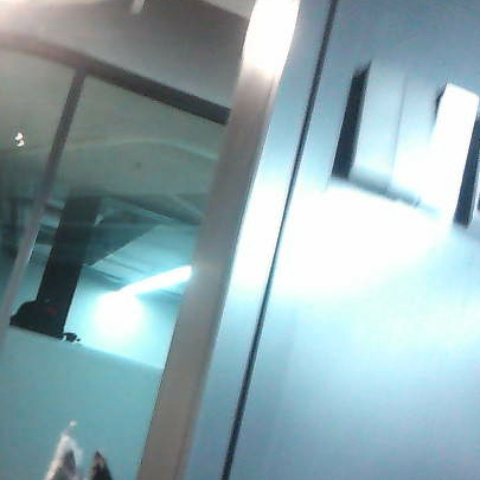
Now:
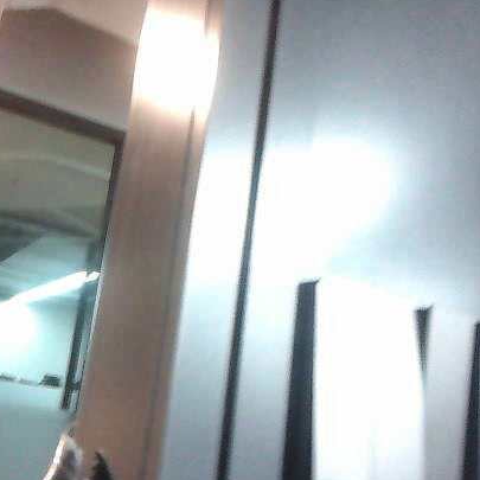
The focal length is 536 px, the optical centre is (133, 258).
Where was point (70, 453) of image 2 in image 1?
on the gripper
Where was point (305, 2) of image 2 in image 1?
out of view
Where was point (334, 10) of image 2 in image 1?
out of view
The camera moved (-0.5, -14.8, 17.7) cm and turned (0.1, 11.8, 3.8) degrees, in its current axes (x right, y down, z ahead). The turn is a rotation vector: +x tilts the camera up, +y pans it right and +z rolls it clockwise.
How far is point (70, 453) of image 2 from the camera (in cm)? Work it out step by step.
Match in image 1: it moves with the camera, so can't triangulate
Depth ≈ 9.3 cm
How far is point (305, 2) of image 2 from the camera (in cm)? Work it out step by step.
Match in image 1: out of view, so can't triangulate
Depth ≈ 25.6 cm
